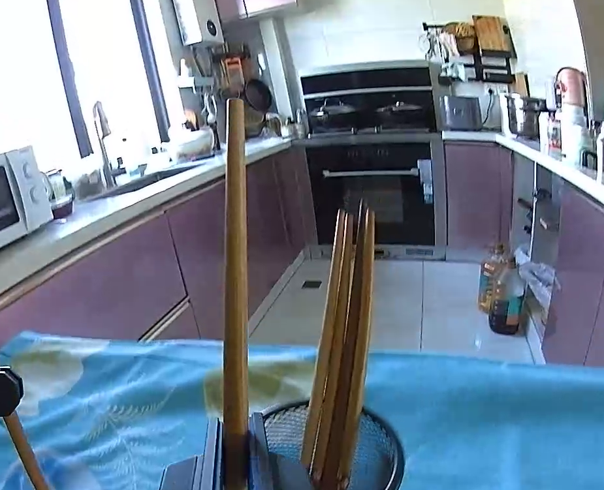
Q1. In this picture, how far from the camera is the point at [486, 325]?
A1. The image puts the point at [486, 325] at a depth of 173 centimetres.

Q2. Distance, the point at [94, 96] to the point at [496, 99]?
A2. The distance from the point at [94, 96] to the point at [496, 99] is 249 centimetres.

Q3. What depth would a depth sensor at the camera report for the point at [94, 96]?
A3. Relative to the camera, the point at [94, 96] sits at a depth of 182 centimetres.

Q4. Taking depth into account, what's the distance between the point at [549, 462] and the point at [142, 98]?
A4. The distance from the point at [549, 462] to the point at [142, 98] is 254 centimetres.

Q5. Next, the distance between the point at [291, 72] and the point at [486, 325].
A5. The point at [486, 325] lies at a distance from the point at [291, 72] of about 215 centimetres.

